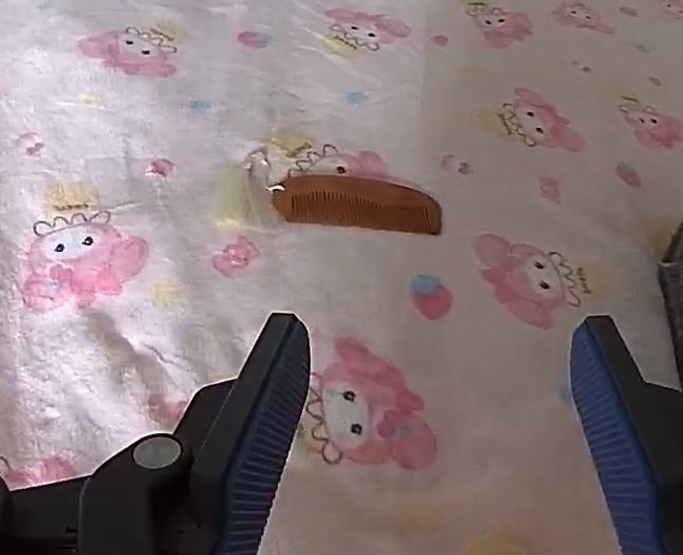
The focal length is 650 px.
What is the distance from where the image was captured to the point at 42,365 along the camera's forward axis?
340 millimetres

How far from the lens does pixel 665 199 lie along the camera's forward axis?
53.3 cm

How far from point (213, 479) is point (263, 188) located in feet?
1.252

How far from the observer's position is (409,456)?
349mm

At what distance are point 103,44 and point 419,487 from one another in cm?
43.0

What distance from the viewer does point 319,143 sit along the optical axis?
50.0cm

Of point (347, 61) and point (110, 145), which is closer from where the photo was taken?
point (110, 145)

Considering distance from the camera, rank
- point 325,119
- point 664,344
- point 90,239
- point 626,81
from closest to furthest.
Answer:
point 90,239 → point 664,344 → point 325,119 → point 626,81

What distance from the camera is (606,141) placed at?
0.569 metres

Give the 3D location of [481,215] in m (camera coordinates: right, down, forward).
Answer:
(0.106, -0.046, 0.481)

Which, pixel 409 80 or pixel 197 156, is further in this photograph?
pixel 409 80

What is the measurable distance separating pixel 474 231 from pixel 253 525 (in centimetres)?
40.3

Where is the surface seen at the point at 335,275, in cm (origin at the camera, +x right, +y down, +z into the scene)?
(-0.4, -0.1, 41.9)

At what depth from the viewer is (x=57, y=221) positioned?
1.302ft

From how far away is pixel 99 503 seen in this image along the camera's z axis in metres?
0.075

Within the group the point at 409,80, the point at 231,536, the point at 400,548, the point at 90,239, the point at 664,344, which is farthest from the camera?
the point at 409,80

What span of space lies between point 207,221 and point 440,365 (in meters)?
0.174

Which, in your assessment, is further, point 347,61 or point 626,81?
point 626,81

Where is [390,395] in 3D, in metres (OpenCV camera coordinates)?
(0.027, 0.069, 0.372)

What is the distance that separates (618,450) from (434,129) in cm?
47.4

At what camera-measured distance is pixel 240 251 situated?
1.347 feet

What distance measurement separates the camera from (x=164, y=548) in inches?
2.88

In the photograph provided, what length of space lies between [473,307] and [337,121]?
7.98 inches
